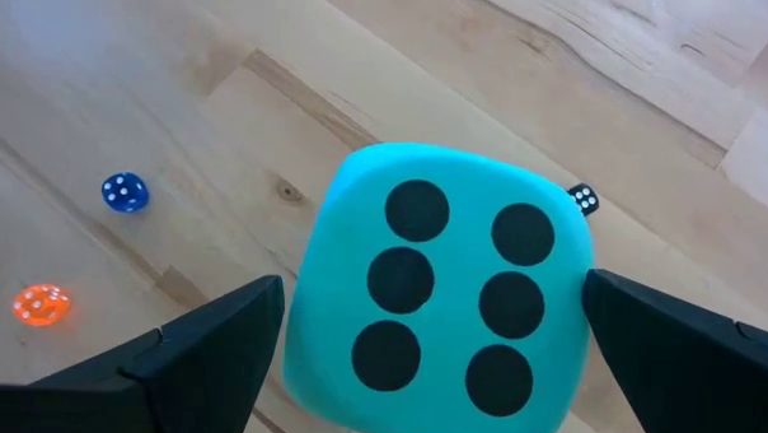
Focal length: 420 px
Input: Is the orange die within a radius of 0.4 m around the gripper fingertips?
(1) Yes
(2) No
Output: (1) Yes
